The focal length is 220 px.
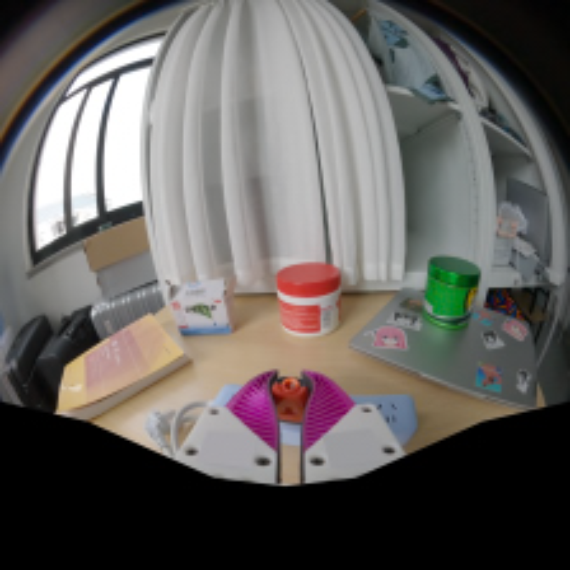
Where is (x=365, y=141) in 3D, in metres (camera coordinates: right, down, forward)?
(0.126, -0.227, 0.282)

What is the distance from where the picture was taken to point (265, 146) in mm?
353

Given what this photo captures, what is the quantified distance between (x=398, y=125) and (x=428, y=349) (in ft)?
2.319

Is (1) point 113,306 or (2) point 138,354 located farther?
(1) point 113,306

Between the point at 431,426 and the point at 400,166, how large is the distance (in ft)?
1.209

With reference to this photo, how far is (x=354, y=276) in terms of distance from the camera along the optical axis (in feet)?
1.156

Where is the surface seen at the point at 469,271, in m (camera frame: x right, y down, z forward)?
(0.259, -0.019, 0.231)

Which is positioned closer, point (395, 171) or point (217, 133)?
point (395, 171)

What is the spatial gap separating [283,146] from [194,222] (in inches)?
8.39

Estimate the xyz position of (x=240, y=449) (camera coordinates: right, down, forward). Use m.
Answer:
(-0.017, 0.061, 0.064)

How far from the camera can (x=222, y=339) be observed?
13.29 inches

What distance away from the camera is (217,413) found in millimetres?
88

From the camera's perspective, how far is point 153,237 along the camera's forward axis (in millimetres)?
455

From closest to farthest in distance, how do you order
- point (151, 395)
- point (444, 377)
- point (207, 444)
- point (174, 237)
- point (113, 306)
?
point (207, 444) < point (444, 377) < point (151, 395) < point (174, 237) < point (113, 306)

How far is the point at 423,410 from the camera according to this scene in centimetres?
16.6

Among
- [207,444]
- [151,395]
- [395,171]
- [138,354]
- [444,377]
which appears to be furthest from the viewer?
[395,171]

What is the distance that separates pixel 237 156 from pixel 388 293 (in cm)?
38.0

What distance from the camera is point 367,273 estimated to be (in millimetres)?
365

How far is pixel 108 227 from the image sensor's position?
22.64 inches

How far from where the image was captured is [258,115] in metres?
0.330

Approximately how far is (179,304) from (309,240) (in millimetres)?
250

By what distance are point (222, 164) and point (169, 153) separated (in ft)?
0.374

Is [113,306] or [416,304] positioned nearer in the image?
[416,304]
